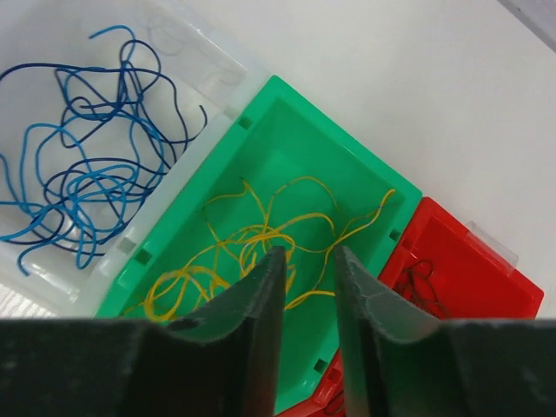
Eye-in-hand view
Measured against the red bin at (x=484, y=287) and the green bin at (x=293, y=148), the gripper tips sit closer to the green bin.
